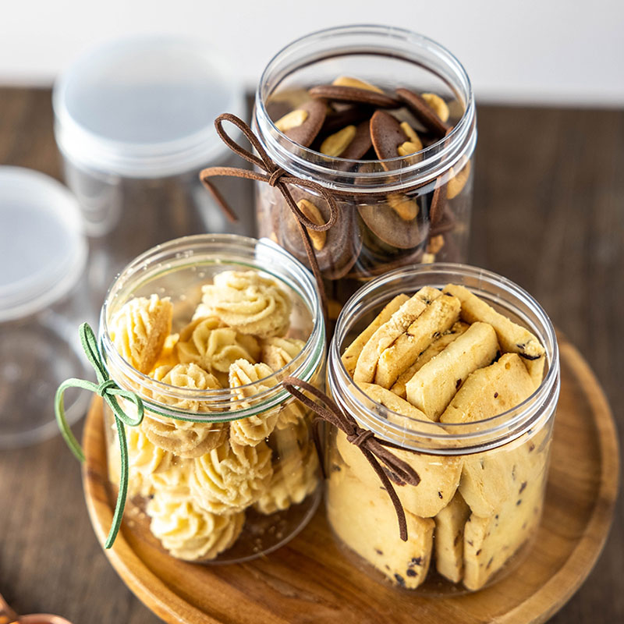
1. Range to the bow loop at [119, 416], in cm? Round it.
44 cm
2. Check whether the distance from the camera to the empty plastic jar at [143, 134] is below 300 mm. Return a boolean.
false
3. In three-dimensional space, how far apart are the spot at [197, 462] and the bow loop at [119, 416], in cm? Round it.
3 cm
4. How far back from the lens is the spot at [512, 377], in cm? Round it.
43 cm
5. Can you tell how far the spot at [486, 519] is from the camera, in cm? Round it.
44 cm
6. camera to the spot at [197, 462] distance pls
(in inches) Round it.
18 in
